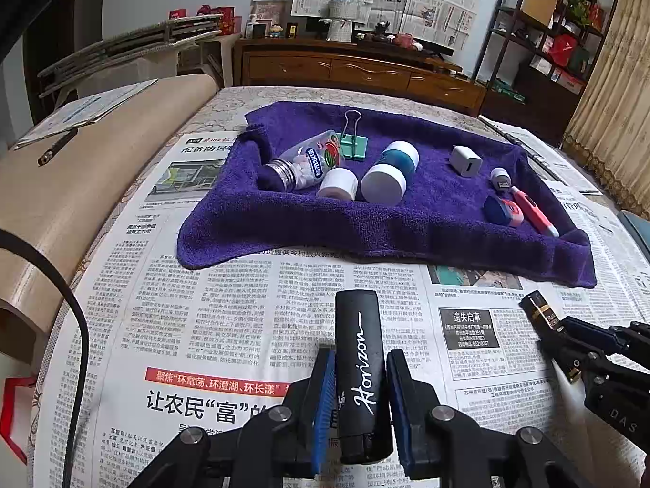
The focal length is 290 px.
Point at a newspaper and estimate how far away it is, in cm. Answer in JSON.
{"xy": [206, 348], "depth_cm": 14.5}
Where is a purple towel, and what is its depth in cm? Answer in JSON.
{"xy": [437, 224], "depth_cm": 19.3}
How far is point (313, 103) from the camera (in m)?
0.301
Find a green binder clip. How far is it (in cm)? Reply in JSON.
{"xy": [352, 146], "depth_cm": 28.0}
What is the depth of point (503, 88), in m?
1.779
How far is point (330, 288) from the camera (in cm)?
18.5
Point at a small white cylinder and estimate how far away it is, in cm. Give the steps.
Pixel: (339, 185)
Endpoints: (322, 181), (357, 186)
Span in the image = √((357 − 322)² + (186 − 181)²) = 35 px
Physical span ≈ 2.7 cm
Distance from the camera = focal length × physical span / span in the image = 290 × 2.7 / 35 = 22.4 cm
